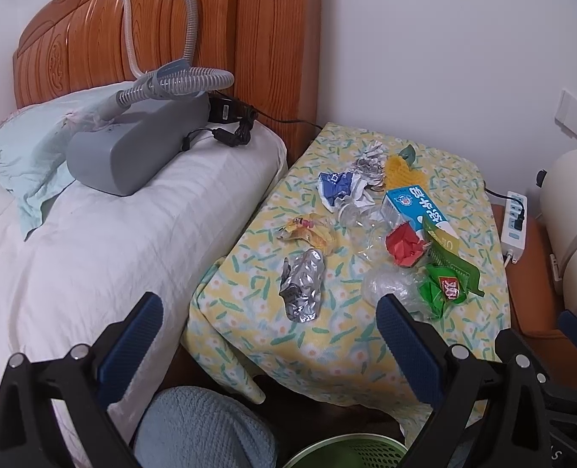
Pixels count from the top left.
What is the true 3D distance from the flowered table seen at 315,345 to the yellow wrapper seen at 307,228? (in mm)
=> About 136 mm
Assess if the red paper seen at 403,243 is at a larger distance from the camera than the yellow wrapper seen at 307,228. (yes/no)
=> No
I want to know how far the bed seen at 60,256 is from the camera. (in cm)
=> About 22.4 cm
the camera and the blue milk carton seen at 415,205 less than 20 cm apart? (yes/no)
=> No
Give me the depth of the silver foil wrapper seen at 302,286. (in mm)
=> About 244 mm
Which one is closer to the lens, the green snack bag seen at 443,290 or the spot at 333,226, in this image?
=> The green snack bag seen at 443,290
